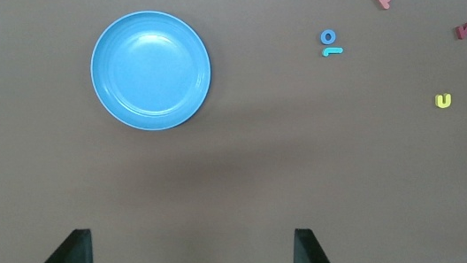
Question: Teleop here, how wide is the round mid-blue shallow plate seen at (x=151, y=67) so I can set the jaws? Report lengths in millimeters. Number only.
Answer: 196

Question: Tell me the distance from the camera to the round mid-blue shallow plate seen at (x=151, y=67). Report lengths in millimeters. Number only.
Answer: 581

